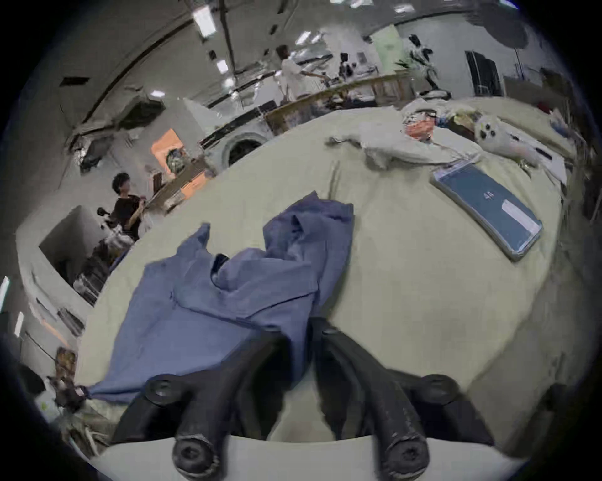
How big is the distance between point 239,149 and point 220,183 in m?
0.907

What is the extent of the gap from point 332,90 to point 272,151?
4.003 ft

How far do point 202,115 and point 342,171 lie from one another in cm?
797.6

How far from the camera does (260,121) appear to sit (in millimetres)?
1256

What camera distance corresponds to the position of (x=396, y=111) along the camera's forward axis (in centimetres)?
47.2

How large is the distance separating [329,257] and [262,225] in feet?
0.552

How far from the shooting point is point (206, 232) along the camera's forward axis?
13.80 inches

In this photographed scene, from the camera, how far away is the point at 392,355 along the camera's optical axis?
0.097 metres

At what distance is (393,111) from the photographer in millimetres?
478

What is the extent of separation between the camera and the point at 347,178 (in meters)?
0.261

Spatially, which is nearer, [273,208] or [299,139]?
[273,208]

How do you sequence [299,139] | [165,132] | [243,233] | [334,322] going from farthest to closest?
[165,132] > [299,139] > [243,233] > [334,322]

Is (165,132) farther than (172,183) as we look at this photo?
Yes

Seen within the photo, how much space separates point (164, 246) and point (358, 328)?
59.5 cm

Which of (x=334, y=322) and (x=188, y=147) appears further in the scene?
(x=188, y=147)

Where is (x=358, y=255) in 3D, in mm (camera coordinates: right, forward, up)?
(55, 163, -14)

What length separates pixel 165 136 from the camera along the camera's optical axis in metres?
4.280

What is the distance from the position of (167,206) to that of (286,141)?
5.410 ft

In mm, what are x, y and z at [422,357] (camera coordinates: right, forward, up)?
(83, 86, -80)

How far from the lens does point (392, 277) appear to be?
0.136 metres

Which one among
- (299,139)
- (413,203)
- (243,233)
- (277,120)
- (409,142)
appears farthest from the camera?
(277,120)

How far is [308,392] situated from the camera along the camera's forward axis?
3.74 inches

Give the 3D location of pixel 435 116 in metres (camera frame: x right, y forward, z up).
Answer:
(0.258, 0.220, 0.239)
